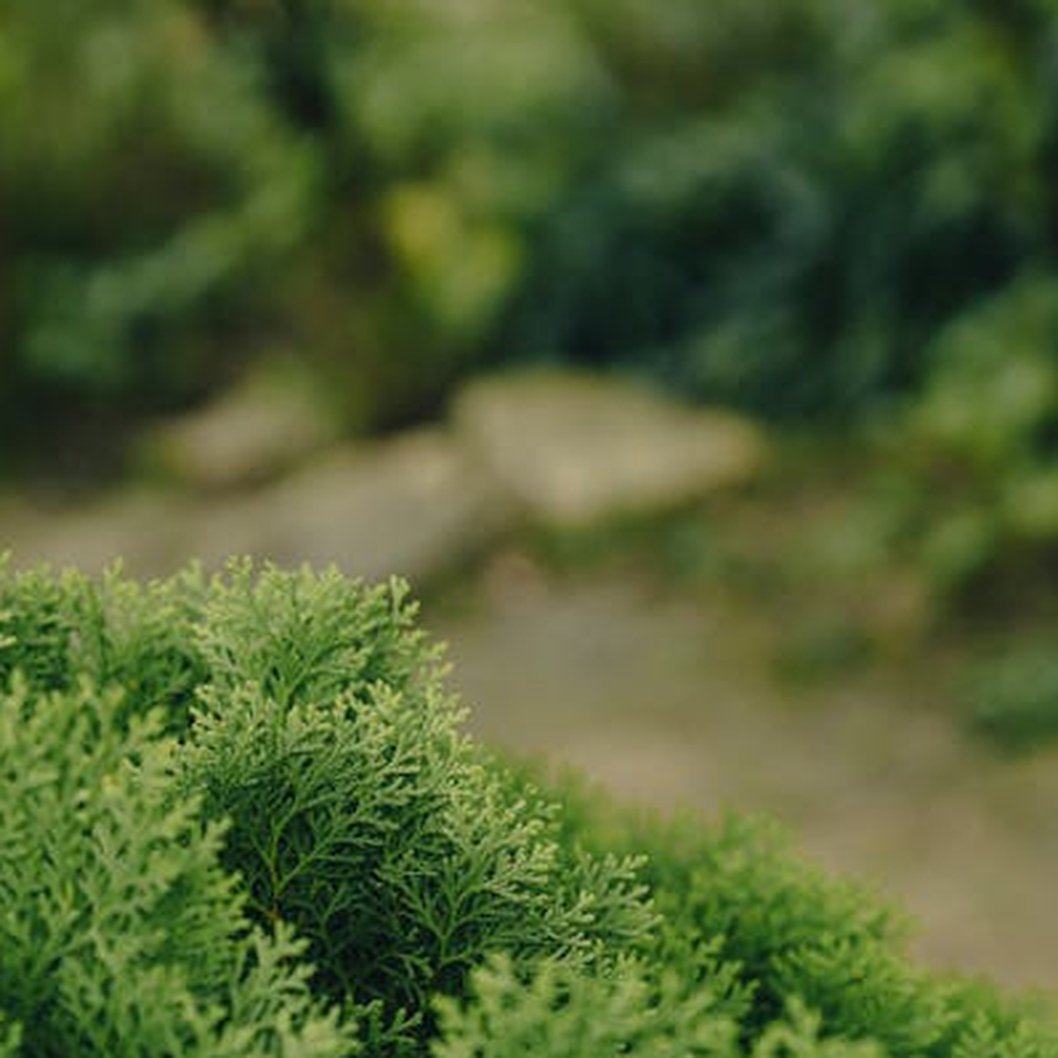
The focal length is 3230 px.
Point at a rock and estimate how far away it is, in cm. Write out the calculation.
Position in the image: (599, 445)
Opposite edges: (455, 429), (758, 466)
Size in pixels = √((758 - 455)² + (466 - 429)²) = 305 px
Actual size ≈ 40.0 cm
Distance = focal length × actual size / size in pixels = 3230 × 40.0 / 305 = 423.6 cm
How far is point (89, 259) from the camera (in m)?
4.653
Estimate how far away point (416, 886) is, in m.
1.637
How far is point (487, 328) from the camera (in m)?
4.402
